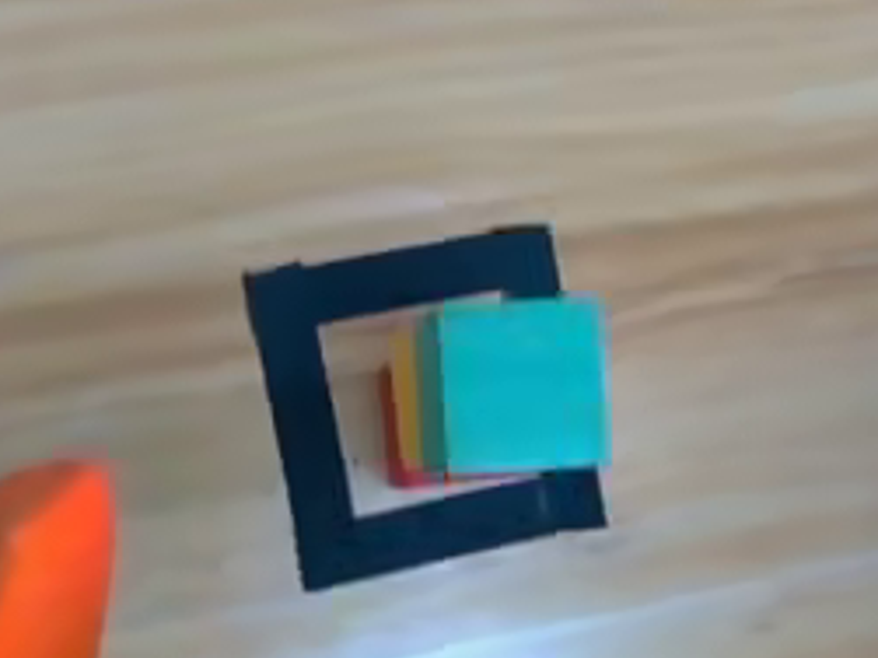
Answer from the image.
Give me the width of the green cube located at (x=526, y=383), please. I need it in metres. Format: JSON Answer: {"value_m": 0.047}
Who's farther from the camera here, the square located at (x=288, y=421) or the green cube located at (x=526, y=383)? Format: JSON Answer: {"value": "square"}
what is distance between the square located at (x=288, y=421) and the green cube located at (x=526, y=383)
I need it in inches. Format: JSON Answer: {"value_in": 4.3}
